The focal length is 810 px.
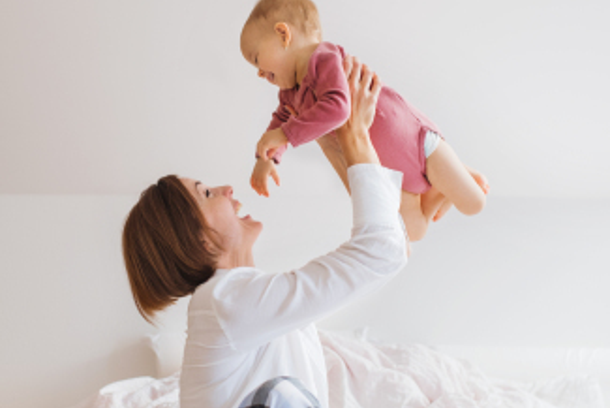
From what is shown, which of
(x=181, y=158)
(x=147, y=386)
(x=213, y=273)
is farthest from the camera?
(x=181, y=158)

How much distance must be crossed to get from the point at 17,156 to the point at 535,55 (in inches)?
69.5

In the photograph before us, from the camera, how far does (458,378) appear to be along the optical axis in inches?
92.7

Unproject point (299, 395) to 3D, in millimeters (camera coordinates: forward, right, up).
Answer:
(1169, -9, -279)

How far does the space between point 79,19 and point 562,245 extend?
184cm

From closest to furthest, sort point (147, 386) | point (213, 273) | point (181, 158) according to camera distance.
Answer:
point (213, 273)
point (147, 386)
point (181, 158)

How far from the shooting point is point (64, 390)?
2837 mm

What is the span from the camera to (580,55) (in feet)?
8.56

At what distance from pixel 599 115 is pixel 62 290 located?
6.43 ft

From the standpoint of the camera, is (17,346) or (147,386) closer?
(147,386)

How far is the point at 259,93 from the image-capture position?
8.68 feet

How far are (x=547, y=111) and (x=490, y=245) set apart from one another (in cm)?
52

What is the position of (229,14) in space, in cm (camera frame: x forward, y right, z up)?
(246, -23, 58)

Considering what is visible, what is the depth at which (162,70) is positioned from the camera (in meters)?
2.58

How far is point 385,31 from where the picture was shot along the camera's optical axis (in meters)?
2.54

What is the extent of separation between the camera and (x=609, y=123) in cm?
280

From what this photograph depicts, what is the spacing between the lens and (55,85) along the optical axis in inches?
102

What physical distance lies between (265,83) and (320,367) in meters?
1.28

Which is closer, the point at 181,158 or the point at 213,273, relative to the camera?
the point at 213,273

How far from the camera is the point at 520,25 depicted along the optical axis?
2.53m

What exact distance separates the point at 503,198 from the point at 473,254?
0.23 metres

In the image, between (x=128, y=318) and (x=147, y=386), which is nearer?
(x=147, y=386)

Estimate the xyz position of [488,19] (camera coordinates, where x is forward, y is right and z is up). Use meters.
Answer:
(2.51, 0.56, 0.56)
